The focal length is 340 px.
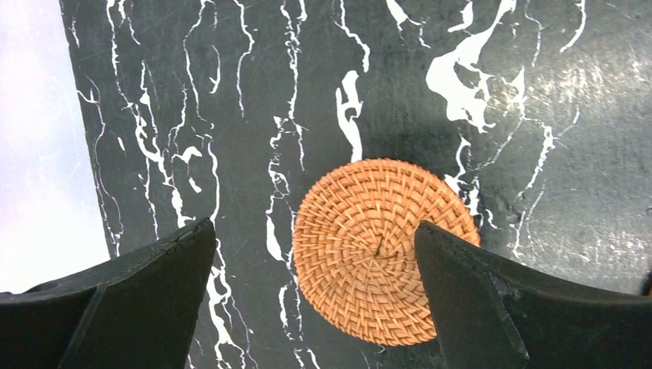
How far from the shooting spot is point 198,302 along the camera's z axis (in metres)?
0.13

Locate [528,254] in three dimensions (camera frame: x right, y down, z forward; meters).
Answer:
(0.092, 0.032, 0.153)

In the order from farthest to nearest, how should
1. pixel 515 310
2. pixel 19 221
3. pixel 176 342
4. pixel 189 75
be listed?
pixel 19 221 → pixel 189 75 → pixel 176 342 → pixel 515 310

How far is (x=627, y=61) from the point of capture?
0.13m

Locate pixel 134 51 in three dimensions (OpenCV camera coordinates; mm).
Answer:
(-126, -87, 217)

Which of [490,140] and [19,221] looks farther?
[19,221]

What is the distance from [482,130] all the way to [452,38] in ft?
0.14

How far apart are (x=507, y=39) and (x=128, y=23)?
22.3 centimetres

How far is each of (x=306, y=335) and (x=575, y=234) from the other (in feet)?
0.49

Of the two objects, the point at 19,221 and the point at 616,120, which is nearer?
the point at 616,120

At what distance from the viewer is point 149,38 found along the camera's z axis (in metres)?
0.21

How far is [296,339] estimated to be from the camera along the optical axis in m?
0.20

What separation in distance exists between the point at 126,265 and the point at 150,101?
16.1cm

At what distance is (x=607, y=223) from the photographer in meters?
0.14

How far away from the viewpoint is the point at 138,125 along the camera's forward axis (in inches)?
8.85

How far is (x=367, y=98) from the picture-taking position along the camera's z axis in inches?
6.64

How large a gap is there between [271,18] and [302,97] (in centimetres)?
4.6

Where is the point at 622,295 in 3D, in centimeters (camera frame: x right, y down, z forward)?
(6.1, 2.3, 6.9)

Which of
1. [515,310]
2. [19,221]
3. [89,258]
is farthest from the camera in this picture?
[89,258]

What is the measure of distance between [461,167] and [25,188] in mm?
296

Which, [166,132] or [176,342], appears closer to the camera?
[176,342]

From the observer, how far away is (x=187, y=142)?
8.34 inches

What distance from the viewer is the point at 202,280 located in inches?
5.24
